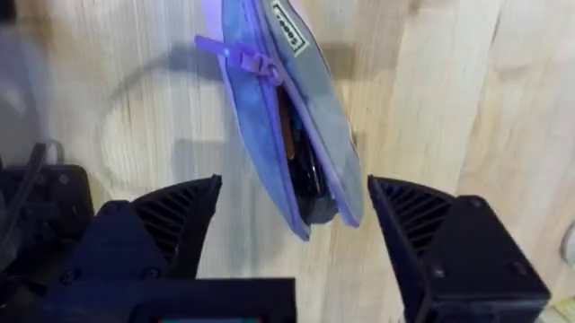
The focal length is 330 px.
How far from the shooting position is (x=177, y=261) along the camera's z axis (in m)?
0.120

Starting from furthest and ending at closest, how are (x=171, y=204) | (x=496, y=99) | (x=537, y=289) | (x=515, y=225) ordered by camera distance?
(x=515, y=225), (x=496, y=99), (x=171, y=204), (x=537, y=289)

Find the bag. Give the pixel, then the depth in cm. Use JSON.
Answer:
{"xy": [270, 135], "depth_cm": 22.5}

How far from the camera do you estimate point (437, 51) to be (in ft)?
1.007

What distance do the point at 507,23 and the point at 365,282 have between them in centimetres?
31.4

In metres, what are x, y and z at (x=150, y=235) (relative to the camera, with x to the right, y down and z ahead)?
(-0.054, 0.030, 0.126)

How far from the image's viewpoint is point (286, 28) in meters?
0.219

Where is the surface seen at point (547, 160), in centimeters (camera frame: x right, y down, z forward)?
(28.6, 0.4, 36.6)

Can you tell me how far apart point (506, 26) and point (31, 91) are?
427 millimetres

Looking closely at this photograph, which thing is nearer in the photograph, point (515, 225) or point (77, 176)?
point (77, 176)

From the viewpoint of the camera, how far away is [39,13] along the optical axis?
25.9cm

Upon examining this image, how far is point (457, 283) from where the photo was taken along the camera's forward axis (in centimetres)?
10.4

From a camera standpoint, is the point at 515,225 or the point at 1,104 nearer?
the point at 1,104

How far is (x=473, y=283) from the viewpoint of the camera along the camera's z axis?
0.103 meters

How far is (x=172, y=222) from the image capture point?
14.0 centimetres

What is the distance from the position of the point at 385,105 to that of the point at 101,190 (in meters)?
0.288

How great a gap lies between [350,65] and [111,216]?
0.238m

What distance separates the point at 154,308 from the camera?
93mm
